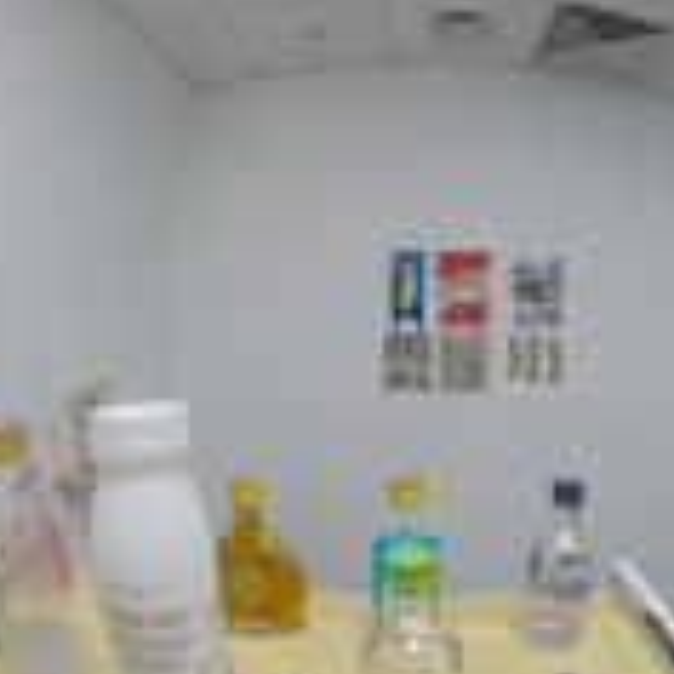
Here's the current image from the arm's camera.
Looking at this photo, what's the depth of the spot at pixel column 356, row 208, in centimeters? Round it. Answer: 200 centimeters
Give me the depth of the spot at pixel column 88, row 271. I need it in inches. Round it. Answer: 60 inches
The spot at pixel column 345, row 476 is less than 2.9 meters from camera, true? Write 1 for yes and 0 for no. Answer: 1
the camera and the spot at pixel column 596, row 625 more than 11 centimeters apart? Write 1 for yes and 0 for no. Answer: 1
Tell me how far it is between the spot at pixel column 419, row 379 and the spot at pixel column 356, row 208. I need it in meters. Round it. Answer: 0.74 meters
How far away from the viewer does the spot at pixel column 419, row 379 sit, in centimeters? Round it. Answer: 192 centimeters
